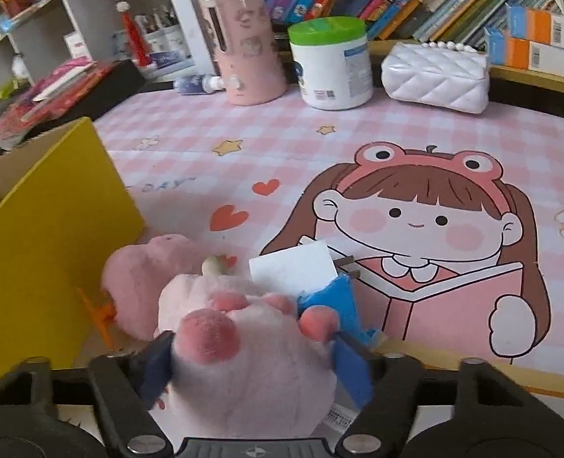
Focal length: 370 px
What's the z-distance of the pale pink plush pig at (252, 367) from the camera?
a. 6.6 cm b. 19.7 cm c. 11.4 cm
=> c
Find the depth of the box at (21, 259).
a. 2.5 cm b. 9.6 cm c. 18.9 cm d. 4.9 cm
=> c
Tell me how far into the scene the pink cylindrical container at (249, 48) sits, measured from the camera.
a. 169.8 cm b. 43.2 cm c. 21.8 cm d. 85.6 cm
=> b
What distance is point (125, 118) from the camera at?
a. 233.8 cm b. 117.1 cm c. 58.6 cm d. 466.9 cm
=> c
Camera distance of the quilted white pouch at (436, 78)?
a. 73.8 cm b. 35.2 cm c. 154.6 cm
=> b
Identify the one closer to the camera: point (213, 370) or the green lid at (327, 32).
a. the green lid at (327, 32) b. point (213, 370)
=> b
